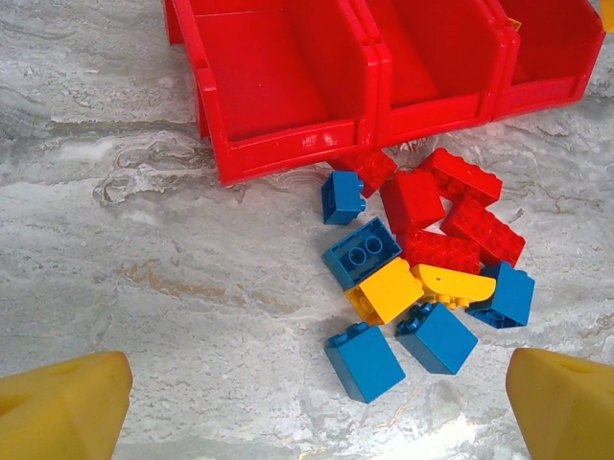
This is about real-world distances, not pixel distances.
direct distance the spot at [344, 345]–the spot at [105, 416]: 0.17 m
the spot at [20, 333] distance from lens: 0.22 m
the spot at [162, 199]–the spot at [326, 55] distance: 0.17 m
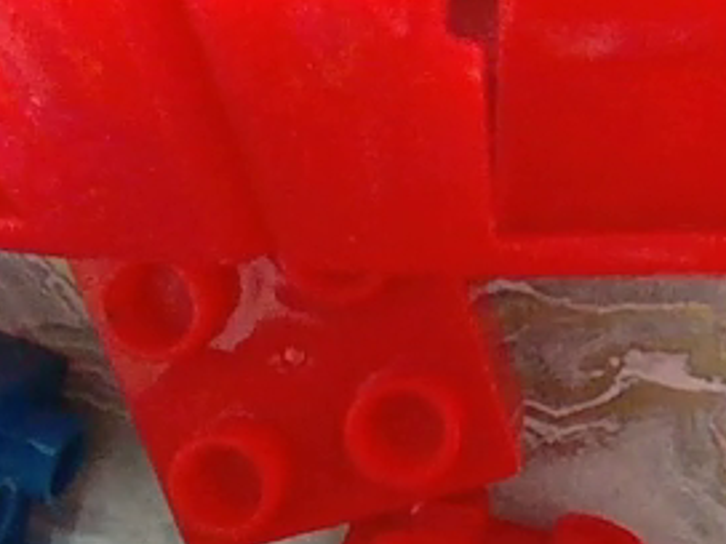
direct distance the spot at [383, 380]–the spot at [270, 356]: 0.01 m
the spot at [535, 113] distance from lens: 0.06 m
the spot at [535, 113]–the spot at [105, 1] distance: 0.02 m
